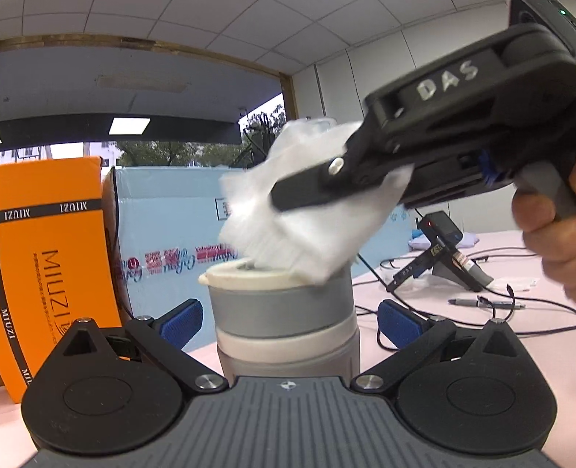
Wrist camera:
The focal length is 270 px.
Give an estimate of the distance between the surface at 268,63 and the surface at 333,199. Answer in cm. No need to be exact.
308
What's the camera's distance to the surface at 337,134? Answer in cm. No need to be exact.
13
Give me the depth of the surface at 180,263. Answer in cm. No need to be exact.
37
What distance separates the surface at 436,304 from the camera? Answer in cm. No need to be exact.
40
How far back from the lens is the surface at 333,199? Answer in cm. No need to be exact.
12
